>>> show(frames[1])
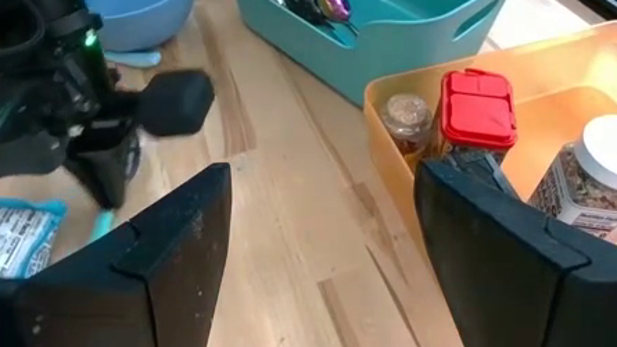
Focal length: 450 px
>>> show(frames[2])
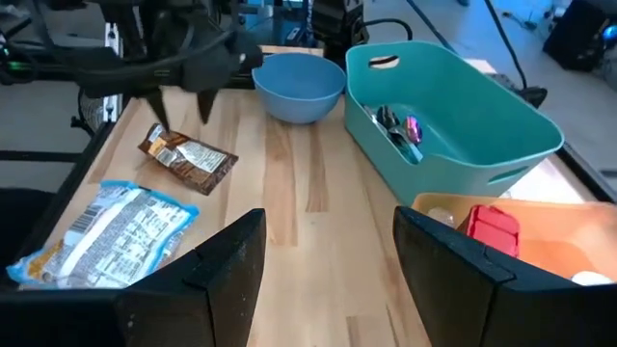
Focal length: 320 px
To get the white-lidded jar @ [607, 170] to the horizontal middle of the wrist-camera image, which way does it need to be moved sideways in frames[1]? left
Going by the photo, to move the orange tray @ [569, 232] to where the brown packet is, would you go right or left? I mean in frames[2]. left
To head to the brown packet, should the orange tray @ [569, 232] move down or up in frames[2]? up
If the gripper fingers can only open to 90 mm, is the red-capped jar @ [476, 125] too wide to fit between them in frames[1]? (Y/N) N
